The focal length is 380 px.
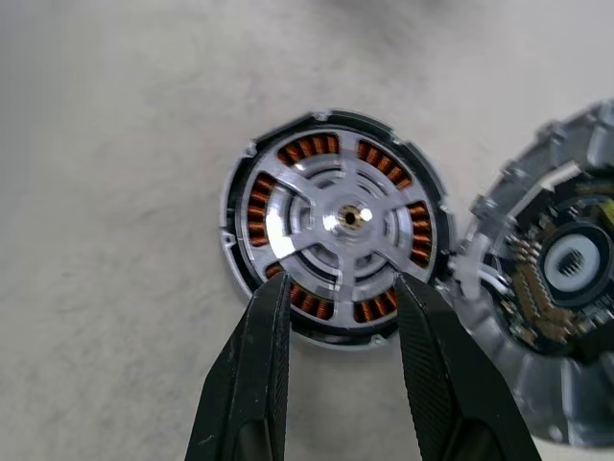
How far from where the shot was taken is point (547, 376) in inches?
4.10

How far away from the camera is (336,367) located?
5.12 inches

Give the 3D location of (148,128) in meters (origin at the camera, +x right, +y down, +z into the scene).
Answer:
(-0.058, -0.037, 0.139)

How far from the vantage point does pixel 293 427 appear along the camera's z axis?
0.119 m

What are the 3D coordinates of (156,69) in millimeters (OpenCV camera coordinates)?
(-59, -63, 149)

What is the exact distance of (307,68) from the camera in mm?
173

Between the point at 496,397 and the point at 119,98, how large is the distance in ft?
0.486

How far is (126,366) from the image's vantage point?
11.3 cm

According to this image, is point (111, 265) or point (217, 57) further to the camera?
point (217, 57)

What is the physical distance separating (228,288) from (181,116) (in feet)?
0.227

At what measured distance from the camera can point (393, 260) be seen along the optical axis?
4.90 inches

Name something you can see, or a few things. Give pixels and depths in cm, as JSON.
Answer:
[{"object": "motor housing", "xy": [232, 217], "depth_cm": 11.8}, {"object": "lid", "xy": [553, 287], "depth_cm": 11.1}, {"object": "spoked rotor", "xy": [339, 219], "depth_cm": 12.3}]

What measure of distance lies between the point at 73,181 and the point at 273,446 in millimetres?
108

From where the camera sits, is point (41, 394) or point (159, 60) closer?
point (41, 394)

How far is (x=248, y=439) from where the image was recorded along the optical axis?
55 millimetres

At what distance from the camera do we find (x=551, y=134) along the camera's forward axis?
0.362ft

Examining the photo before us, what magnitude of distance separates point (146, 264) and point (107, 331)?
0.91 inches
